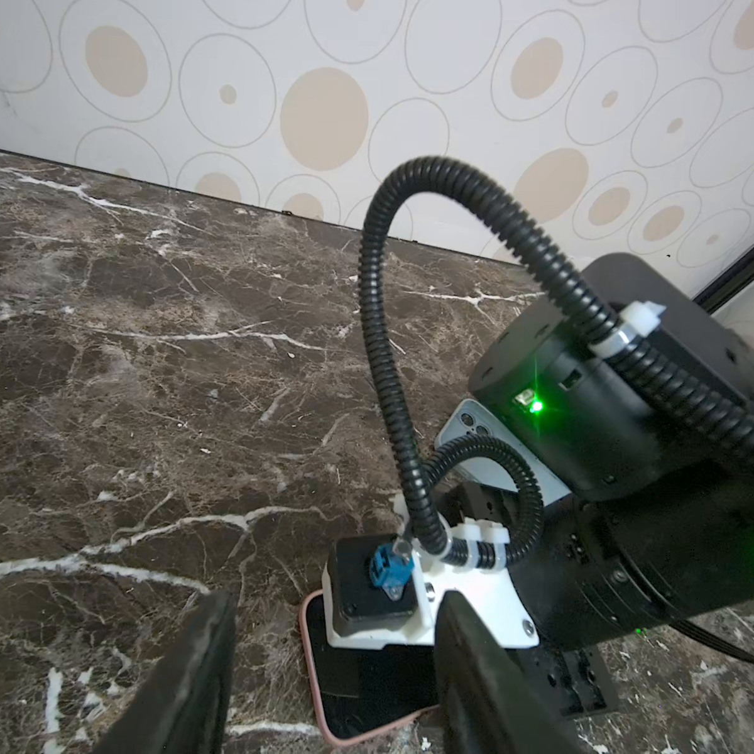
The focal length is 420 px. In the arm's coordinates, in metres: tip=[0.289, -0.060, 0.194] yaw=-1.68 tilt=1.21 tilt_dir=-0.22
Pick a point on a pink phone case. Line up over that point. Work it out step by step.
Pink phone case: at (398, 724)
Where the gripper would land: (230, 715)
Gap right in the image ~ 0.095 m
Gap up in the image ~ -0.003 m
Image right, in the arm's axes = (cos(yaw), sin(yaw)) = (cos(-1.68), sin(-1.68)) = (-0.109, -0.994)
Image up, in the arm's axes = (-sin(yaw), cos(yaw)) = (0.994, -0.109)
Move = gap right * image right + gap up * image up = 0.095 * (-0.109, -0.994) + (-0.003) * (0.994, -0.109) = (-0.013, -0.094) m
Goal = tip + move = (0.289, -0.060) + (-0.013, -0.094) = (0.276, -0.154) m
Length of the move = sqrt((-0.013)**2 + (-0.094)**2) = 0.095 m
Lined up already (within 0.02 m)? 0.095 >= 0.02, so no
